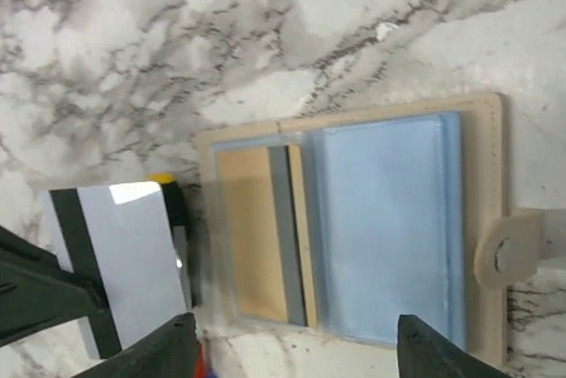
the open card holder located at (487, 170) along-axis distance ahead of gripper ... 6.0 centimeters
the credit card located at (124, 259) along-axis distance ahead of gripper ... 6.2 centimeters
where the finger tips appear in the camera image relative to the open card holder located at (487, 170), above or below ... below
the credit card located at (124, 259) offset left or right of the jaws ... 7.9 centimeters to the left
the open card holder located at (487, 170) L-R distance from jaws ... 6.9 centimeters to the right
